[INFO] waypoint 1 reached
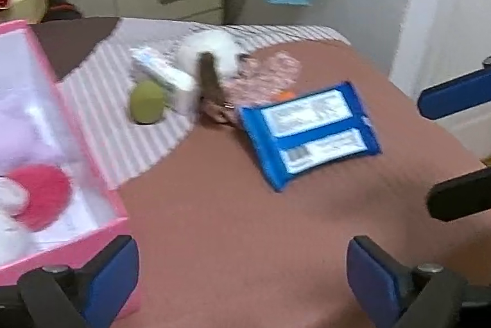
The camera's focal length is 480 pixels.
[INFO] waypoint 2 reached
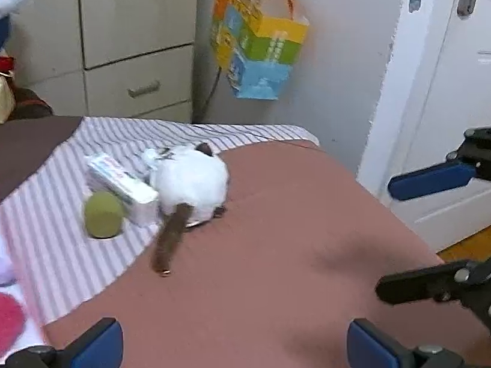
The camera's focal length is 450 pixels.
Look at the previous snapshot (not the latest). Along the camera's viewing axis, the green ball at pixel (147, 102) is 48 cm out.
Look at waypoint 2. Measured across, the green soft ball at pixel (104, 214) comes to 4 cm.
